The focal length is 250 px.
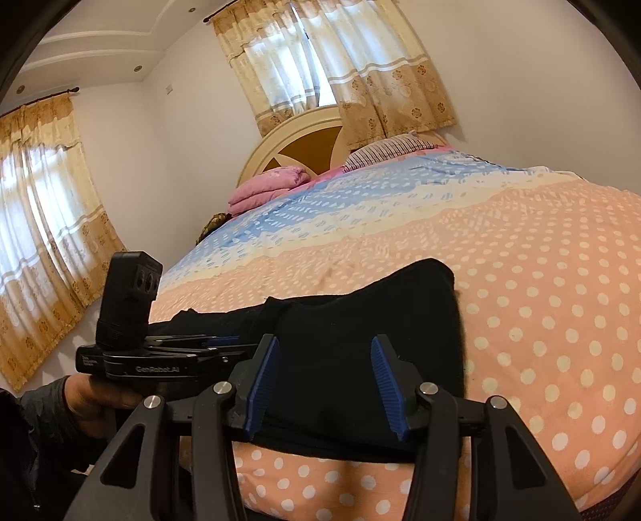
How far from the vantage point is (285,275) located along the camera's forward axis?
406mm

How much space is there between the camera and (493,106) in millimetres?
1226

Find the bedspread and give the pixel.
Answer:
[541, 281]

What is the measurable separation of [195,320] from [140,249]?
1.958 m

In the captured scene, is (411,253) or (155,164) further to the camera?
(155,164)

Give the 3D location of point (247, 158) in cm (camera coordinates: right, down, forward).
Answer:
(-69.3, -107.5, 198.3)

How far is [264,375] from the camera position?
85 mm

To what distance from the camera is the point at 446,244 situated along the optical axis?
0.845ft

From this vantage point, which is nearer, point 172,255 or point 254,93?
point 254,93

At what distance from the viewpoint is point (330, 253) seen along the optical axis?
417 millimetres

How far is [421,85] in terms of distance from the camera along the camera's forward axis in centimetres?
131.7

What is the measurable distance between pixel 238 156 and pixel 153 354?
2.288 m

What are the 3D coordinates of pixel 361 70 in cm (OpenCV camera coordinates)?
(28.4, -152.6, 132.8)

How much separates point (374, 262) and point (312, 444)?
0.225 meters

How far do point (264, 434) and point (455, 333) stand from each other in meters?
0.152

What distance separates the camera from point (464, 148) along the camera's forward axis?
151.4 cm

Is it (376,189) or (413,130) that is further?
(413,130)

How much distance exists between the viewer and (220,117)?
70.78 inches
